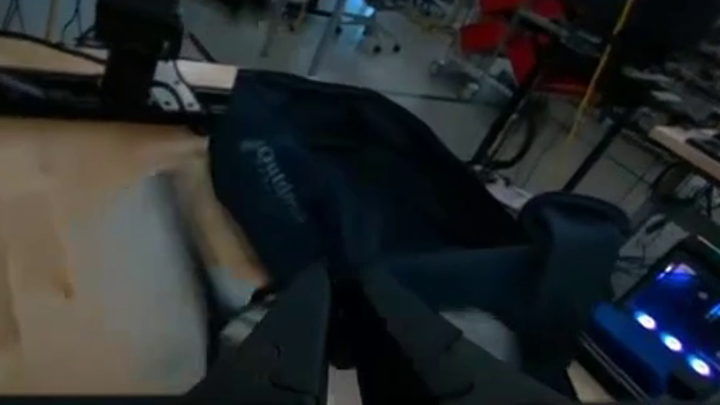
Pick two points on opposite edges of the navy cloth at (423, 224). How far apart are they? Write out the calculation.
Real span ~ 40.0 cm
Edge pixels: (210, 144), (610, 294)
Apparent span = sqrt((610 - 210)**2 + (294 - 144)**2) = 427 px
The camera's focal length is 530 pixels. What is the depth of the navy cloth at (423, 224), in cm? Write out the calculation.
Depth = focal length * real span / apparent span = 530 * 40.0 / 427 = 49.6 cm
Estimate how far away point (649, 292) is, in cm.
230.3
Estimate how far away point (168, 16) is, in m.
0.54
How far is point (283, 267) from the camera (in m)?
0.47
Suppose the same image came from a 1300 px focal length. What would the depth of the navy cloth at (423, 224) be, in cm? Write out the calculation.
Depth = focal length * real span / apparent span = 1300 * 40.0 / 427 = 121.8 cm
